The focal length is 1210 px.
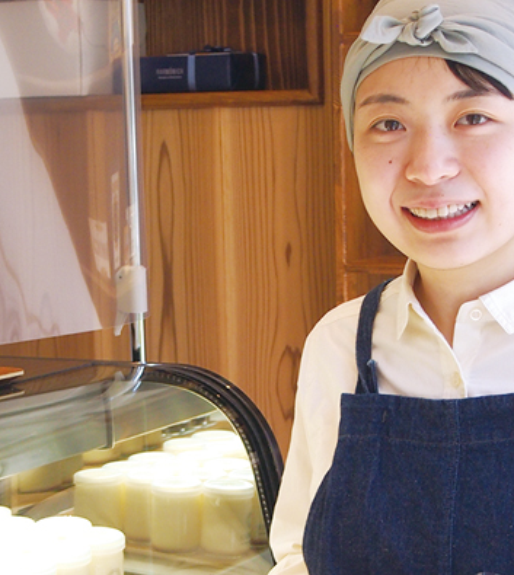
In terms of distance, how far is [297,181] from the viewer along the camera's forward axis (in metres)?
3.11

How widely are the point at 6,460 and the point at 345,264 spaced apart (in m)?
1.52

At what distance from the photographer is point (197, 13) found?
330 cm

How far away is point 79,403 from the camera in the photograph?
1.51m

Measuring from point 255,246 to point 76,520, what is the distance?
1.67m

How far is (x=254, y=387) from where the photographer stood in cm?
322

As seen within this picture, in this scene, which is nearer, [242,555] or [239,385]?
[242,555]

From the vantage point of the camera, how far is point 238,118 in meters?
3.13

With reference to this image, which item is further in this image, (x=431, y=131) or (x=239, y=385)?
(x=239, y=385)

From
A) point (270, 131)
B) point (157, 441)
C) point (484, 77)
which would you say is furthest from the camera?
point (270, 131)

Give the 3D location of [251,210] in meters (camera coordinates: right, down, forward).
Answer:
(-0.02, -0.20, 3.16)

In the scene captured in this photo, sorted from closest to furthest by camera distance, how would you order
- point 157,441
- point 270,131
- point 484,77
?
point 484,77 < point 157,441 < point 270,131

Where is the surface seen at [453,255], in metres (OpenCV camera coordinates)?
(0.20, -0.03, 1.27)

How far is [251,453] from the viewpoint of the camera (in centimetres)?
165

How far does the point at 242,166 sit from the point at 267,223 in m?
0.16

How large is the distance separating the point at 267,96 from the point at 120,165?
1.42 meters

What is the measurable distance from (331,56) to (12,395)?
1.59 meters

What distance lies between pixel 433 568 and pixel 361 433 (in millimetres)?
167

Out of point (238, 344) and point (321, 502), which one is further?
point (238, 344)

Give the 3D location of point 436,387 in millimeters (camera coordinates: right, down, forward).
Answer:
(201, 113, 1356)

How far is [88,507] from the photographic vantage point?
5.20 feet

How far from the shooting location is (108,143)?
1.69 meters

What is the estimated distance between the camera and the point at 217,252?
3209 millimetres
